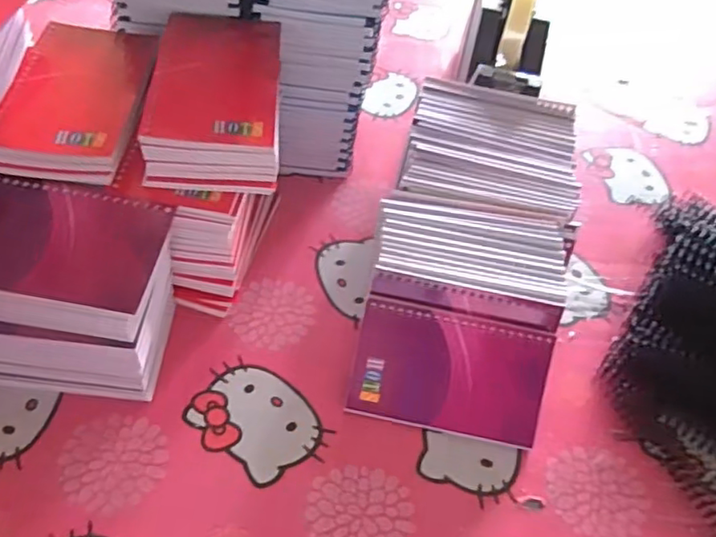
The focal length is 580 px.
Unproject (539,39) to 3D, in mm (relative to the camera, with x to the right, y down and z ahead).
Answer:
(176, -223, 586)

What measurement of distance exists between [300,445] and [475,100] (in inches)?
12.44

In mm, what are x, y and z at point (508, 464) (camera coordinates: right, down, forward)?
(101, 132, 403)

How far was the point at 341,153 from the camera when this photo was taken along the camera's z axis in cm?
52.4

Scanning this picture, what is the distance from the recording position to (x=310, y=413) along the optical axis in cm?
40.2

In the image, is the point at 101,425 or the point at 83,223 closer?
the point at 83,223

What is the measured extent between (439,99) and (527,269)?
0.166 meters

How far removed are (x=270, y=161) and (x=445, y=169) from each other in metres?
0.169

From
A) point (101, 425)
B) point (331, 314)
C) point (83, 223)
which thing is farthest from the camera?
point (331, 314)

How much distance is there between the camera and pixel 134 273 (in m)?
0.315

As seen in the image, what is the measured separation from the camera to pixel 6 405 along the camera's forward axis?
37.1 centimetres

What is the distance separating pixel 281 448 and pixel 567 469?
0.196 m

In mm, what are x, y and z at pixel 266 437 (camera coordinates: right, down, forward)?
(-62, 114, 388)

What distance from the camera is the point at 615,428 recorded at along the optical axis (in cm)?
43.4

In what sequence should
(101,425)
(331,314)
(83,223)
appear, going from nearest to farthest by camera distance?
(83,223)
(101,425)
(331,314)

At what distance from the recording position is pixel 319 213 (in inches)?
20.06

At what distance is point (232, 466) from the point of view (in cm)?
37.4

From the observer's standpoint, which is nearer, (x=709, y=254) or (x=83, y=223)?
(x=83, y=223)

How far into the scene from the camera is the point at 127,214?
1.094ft

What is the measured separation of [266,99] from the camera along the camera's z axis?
0.365 m

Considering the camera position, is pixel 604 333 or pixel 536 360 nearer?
pixel 536 360

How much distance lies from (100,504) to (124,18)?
340mm

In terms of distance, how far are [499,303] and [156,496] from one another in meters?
0.261
